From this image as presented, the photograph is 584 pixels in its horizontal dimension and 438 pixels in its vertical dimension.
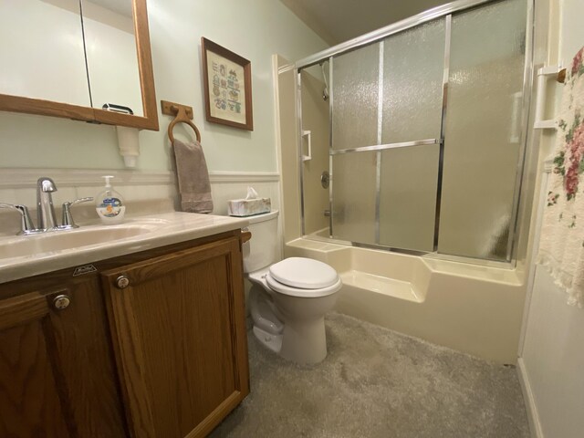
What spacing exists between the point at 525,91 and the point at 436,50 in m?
0.59

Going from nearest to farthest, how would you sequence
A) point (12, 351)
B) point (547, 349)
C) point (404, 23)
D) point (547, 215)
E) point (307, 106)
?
point (12, 351) → point (547, 215) → point (547, 349) → point (404, 23) → point (307, 106)

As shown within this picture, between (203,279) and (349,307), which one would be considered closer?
(203,279)

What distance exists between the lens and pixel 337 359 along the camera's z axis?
1.21m

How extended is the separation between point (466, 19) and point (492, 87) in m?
0.42

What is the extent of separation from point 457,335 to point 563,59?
1261 mm

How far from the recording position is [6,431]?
0.43 metres

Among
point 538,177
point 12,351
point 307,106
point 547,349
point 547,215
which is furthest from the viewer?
point 307,106

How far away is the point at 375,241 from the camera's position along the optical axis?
1851 millimetres

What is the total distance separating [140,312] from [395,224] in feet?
5.67

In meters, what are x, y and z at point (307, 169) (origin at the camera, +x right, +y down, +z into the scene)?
(0.13, -0.43, 2.03)

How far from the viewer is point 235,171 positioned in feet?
4.73

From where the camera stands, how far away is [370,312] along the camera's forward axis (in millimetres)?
1489

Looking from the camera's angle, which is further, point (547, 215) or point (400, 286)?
point (400, 286)

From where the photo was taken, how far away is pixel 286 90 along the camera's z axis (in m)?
1.76

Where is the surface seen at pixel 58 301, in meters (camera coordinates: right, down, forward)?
(-0.46, 0.16, 0.46)

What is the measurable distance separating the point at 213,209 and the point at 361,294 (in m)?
1.06

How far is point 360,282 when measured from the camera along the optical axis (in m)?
1.63

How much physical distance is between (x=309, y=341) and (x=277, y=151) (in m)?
1.28

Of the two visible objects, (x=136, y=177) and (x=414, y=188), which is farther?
(x=414, y=188)

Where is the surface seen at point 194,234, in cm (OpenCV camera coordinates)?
(-28, 5, 68)

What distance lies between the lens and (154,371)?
2.05 ft

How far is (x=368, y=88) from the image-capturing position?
1784mm
